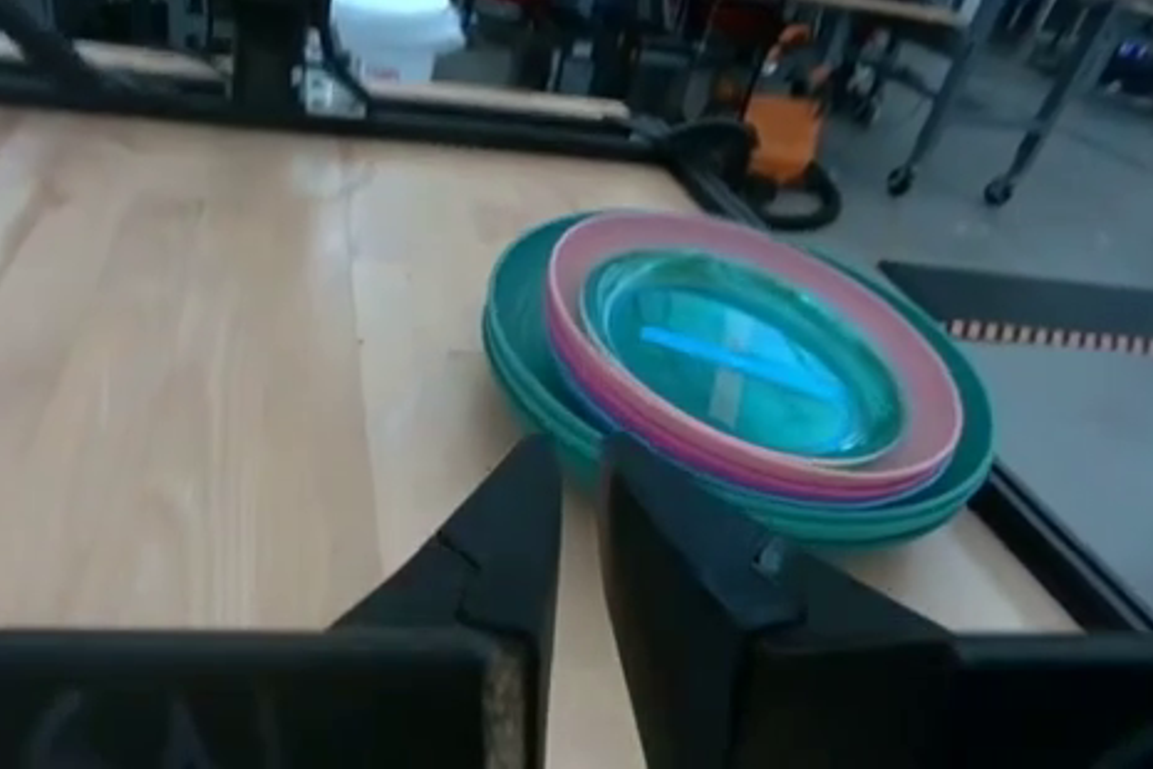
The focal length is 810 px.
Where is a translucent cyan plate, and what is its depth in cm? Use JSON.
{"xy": [720, 336], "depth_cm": 40.6}
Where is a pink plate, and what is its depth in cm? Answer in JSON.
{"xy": [631, 231], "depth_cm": 43.1}
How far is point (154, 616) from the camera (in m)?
0.279
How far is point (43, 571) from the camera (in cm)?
28.5
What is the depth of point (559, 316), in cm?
34.6
